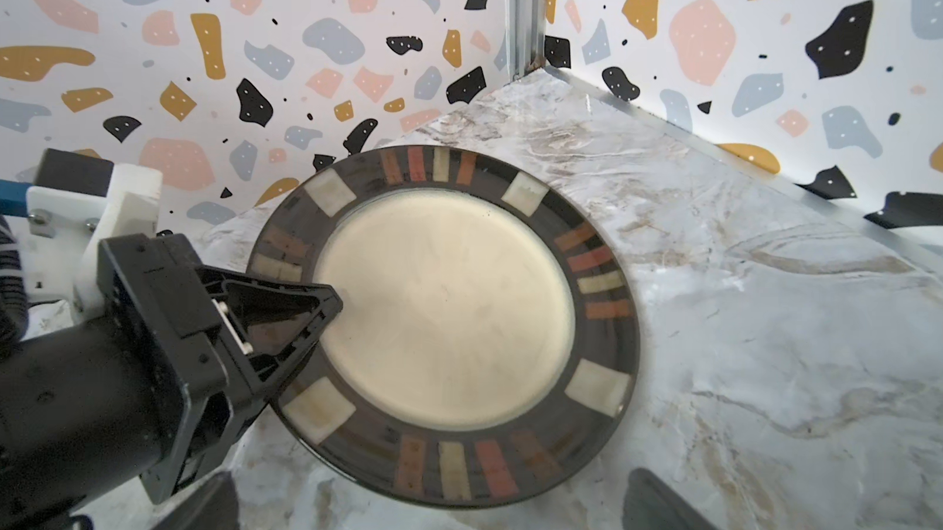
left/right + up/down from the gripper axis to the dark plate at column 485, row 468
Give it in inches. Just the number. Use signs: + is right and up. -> 1, -3
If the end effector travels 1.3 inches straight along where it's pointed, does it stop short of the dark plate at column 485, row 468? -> yes
